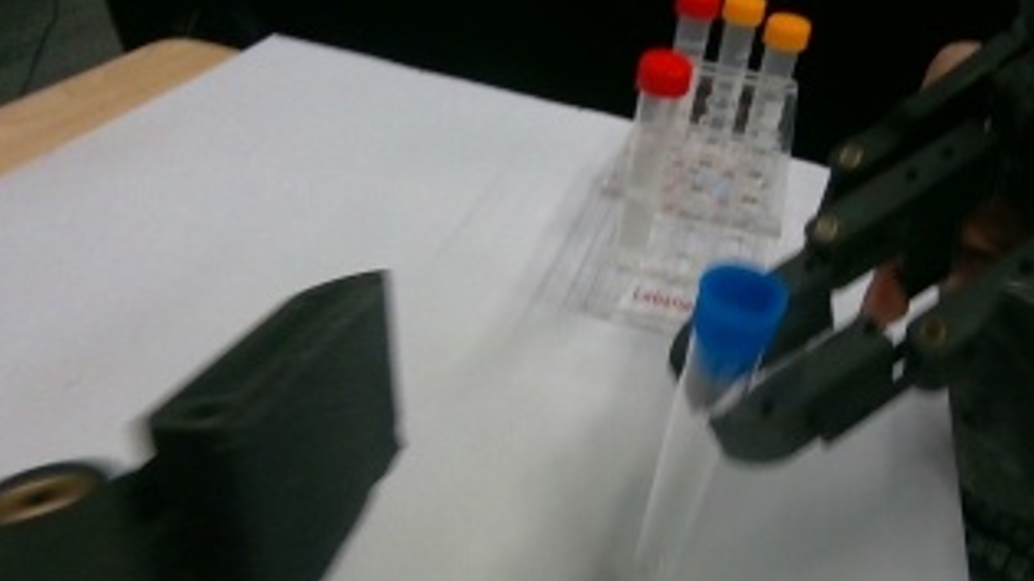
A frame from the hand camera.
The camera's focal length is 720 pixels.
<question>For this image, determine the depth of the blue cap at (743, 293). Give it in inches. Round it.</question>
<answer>The blue cap at (743, 293) is at a depth of 6 in.</answer>
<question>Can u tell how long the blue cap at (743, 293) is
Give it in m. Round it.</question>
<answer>Lengthwise, the blue cap at (743, 293) comes in at around 0.02 m.</answer>
